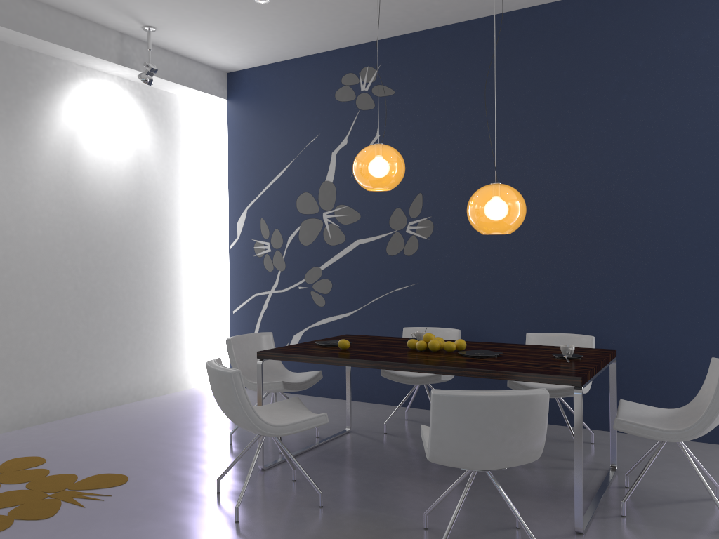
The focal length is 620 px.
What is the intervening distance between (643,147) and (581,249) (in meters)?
0.91

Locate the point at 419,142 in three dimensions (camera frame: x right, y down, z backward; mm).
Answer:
(555, -1179, -5760)

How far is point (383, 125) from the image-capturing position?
595 cm

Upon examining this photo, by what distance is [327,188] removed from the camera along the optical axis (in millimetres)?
6279

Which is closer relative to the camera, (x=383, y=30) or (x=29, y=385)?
(x=29, y=385)

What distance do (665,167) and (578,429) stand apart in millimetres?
2605

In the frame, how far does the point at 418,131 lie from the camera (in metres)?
5.77

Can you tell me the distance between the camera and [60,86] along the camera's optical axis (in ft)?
18.1

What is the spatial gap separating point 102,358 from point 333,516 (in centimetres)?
347

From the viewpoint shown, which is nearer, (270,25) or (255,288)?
(270,25)

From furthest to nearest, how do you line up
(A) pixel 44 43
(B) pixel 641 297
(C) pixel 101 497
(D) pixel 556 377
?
(A) pixel 44 43
(B) pixel 641 297
(C) pixel 101 497
(D) pixel 556 377

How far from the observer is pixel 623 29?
487 centimetres

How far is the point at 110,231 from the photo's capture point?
5.97 m

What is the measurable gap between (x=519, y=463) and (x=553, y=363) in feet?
2.81

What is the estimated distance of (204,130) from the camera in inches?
278

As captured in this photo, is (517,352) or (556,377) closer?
(556,377)

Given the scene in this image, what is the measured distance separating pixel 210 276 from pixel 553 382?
191 inches

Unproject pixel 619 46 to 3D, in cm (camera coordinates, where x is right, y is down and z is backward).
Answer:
(204, -175, -488)

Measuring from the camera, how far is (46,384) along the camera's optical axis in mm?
5400

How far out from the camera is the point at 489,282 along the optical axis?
5.44 metres

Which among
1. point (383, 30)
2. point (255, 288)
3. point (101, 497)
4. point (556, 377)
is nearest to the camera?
point (556, 377)

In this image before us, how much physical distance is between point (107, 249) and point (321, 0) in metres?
3.02

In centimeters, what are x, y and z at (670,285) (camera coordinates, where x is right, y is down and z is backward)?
(236, 13, -472)
